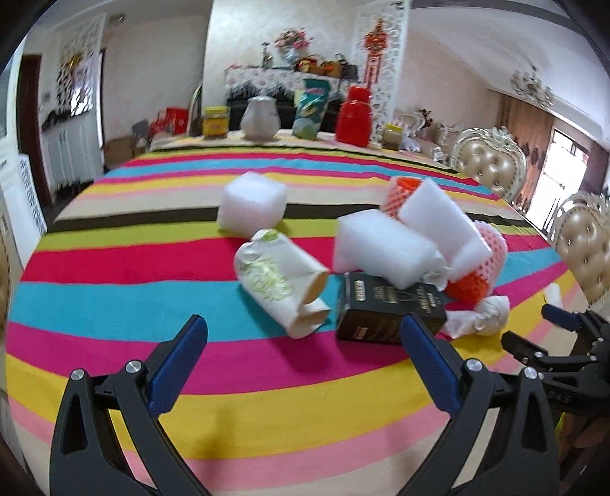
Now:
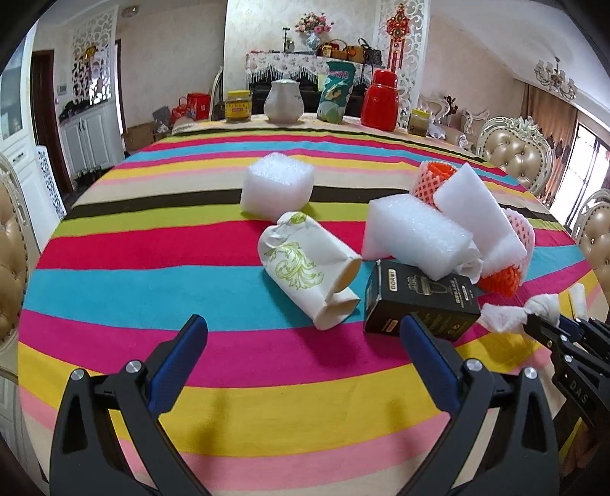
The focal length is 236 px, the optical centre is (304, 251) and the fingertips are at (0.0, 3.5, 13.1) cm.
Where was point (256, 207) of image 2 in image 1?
[232, 225]
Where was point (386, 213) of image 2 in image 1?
[353, 228]
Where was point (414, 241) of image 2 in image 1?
[380, 253]
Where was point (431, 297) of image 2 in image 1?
[398, 305]
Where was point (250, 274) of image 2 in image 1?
[227, 288]
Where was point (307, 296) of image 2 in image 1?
[280, 307]
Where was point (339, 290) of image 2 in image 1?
[310, 301]
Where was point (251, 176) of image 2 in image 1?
[227, 195]
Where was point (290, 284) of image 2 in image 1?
[264, 297]
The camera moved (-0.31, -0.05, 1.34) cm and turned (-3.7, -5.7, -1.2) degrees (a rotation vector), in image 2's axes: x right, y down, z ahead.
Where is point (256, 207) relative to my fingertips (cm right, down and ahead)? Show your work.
In image 1: (232, 225)
Lens distortion: small
Without the rotation = (232, 225) rotated by (3.7, 5.7, 1.2) degrees = (257, 209)
Shift in y = 209 - 207 = 2 px, too small to triangulate
Depth ≈ 24.8 cm
Right of the camera ≈ -5.2 cm
Down from the camera ≈ -4.8 cm
From the fingertips = (right, down, depth) - fingertips = (-5.2, -4.8, 24.8) - (0.0, 3.5, 13.1) = (-5.2, -8.3, 11.7) cm
Between the fingers? no
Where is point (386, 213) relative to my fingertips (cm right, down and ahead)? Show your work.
In image 1: (353, 228)
Lens distortion: small
Without the rotation = (353, 228) rotated by (3.7, 5.7, 1.2) degrees = (379, 213)
Shift in x = 379 - 386 = -7 px, too small to triangulate
Depth ≈ 17.7 cm
Right of the camera ≈ 6.5 cm
Down from the camera ≈ -3.0 cm
From the fingertips = (right, down, depth) - fingertips = (6.5, -3.0, 17.7) - (0.0, 3.5, 13.1) = (6.5, -6.5, 4.6) cm
Between the fingers? no
